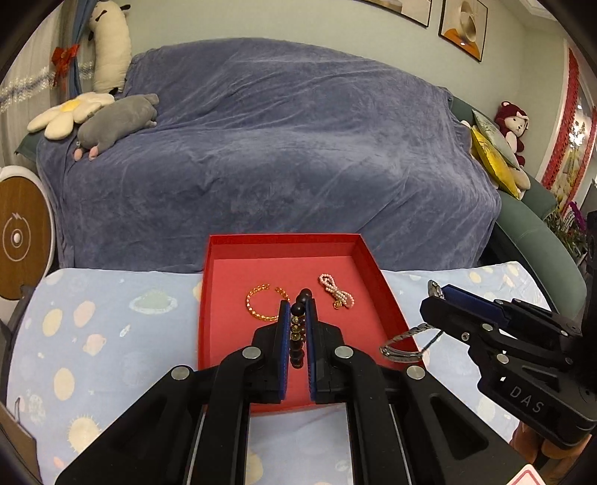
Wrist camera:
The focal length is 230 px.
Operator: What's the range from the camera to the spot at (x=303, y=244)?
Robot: 36.5 cm.
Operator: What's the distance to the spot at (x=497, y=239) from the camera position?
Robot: 96.1 cm.
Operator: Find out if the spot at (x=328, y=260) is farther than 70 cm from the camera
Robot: No.
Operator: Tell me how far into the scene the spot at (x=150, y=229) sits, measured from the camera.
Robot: 71.0 cm.
